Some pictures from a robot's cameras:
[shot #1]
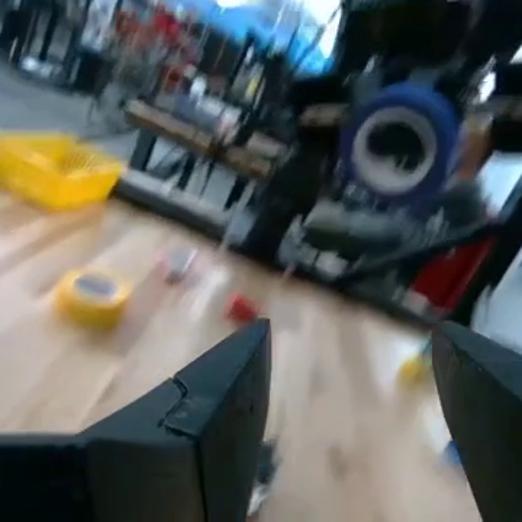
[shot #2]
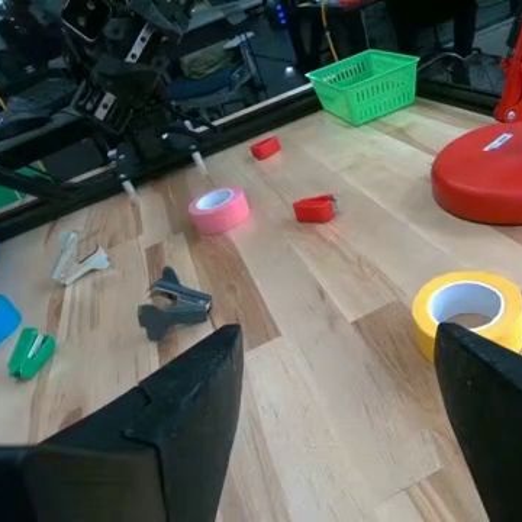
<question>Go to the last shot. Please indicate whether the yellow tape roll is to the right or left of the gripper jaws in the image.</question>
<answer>Right</answer>
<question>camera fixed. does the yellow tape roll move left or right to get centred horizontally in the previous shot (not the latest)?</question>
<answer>Right</answer>
